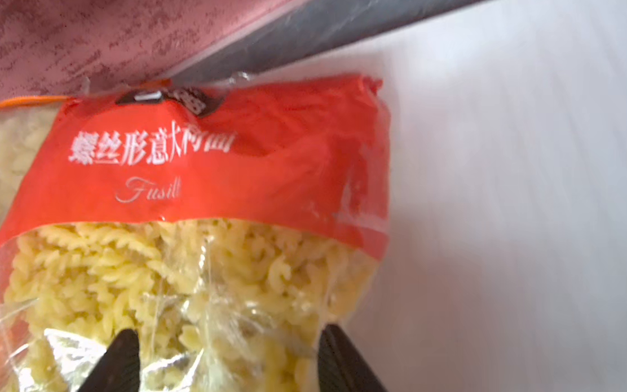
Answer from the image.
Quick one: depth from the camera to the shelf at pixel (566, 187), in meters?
approx. 0.148 m
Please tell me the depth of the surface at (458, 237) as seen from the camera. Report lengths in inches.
approx. 6.0 in
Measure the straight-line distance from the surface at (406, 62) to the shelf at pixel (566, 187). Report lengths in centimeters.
approx. 7.4 cm
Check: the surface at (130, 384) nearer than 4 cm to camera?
no
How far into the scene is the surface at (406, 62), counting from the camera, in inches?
approx. 7.1 in
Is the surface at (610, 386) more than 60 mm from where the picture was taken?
yes
